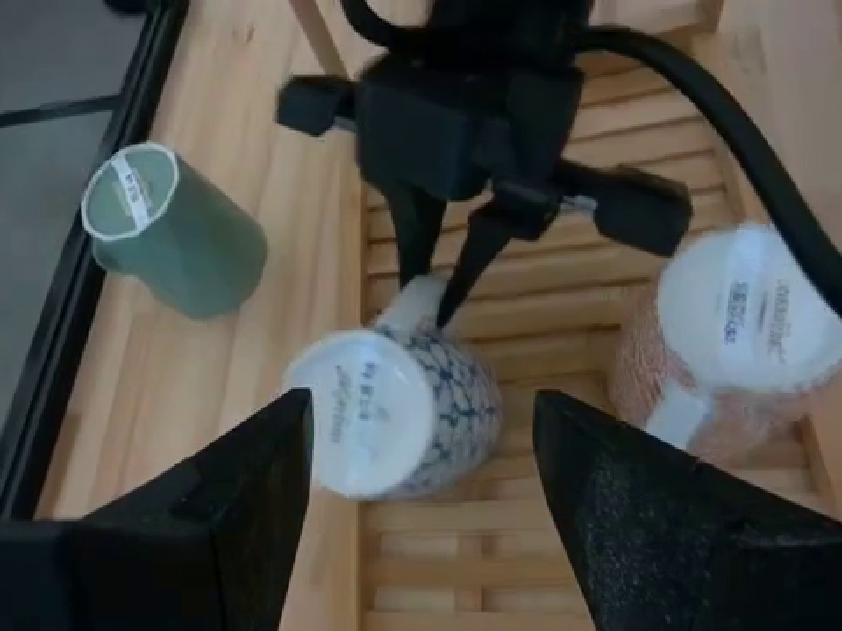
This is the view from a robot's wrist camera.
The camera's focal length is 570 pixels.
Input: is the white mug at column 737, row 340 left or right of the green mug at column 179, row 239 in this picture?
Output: Right
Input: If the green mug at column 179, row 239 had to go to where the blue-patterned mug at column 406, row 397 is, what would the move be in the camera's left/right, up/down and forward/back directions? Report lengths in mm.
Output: Right by 134 millimetres / down by 82 millimetres / back by 115 millimetres
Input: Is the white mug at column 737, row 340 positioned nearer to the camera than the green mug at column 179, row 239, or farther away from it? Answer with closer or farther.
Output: Closer
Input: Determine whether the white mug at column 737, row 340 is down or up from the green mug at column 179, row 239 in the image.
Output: Down
